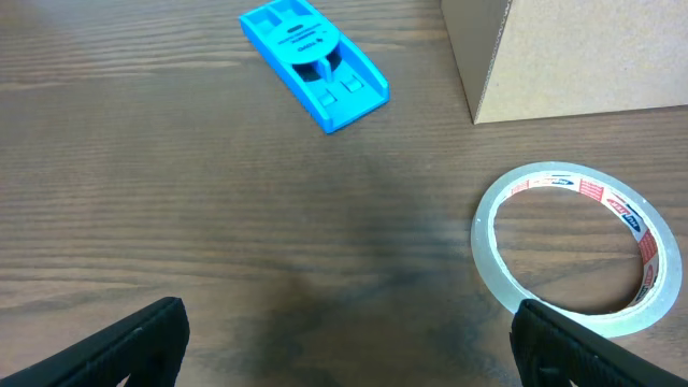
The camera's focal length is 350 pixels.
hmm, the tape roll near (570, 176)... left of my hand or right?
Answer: right
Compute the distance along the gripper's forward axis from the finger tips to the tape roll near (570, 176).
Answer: 10.7 centimetres
